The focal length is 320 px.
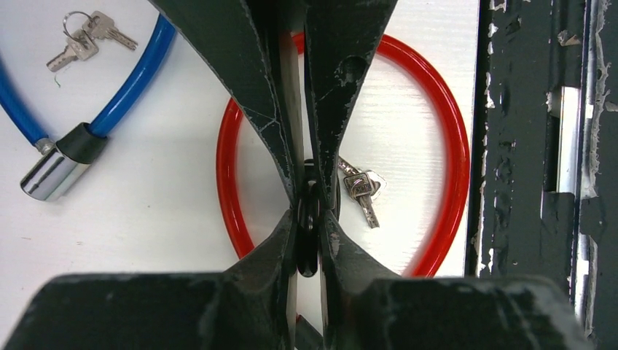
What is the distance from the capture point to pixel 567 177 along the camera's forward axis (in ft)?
0.669

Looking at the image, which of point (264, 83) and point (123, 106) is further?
point (123, 106)

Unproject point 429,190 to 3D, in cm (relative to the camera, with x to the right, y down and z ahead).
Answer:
(7.8, 1.0, 21.3)

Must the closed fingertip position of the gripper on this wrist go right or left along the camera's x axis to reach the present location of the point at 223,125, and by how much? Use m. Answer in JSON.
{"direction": "left", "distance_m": 0.060}

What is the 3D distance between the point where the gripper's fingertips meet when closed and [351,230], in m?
0.076

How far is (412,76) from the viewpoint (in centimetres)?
21.4

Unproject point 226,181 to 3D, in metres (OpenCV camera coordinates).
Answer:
(-0.060, 0.004, 0.216)

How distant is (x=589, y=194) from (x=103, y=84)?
34.6 cm

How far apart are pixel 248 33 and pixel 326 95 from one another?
0.028 meters

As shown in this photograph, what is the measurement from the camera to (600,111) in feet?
0.654

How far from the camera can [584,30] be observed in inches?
7.98

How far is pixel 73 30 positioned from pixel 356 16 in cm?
26.5

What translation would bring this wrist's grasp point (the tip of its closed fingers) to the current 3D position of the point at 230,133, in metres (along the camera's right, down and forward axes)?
(-0.056, -0.048, 0.068)

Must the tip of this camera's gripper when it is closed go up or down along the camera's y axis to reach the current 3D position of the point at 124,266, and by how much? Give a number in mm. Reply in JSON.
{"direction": "down", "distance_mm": 48}

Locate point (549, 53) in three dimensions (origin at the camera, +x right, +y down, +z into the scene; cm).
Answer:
(15.5, -8.1, 20.5)

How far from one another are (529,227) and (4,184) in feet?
1.259

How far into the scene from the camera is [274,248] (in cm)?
9.6

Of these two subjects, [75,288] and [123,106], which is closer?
[75,288]

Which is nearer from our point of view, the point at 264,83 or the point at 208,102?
the point at 264,83

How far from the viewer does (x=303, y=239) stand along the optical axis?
129 mm

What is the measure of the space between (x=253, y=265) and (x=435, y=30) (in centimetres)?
20.5

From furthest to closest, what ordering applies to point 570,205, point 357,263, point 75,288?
point 570,205 → point 357,263 → point 75,288

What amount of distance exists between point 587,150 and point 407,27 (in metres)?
0.141

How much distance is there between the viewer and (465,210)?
8.35 inches

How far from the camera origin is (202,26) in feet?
0.235

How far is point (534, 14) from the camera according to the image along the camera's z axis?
20.6cm

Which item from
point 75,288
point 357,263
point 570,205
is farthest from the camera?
point 570,205
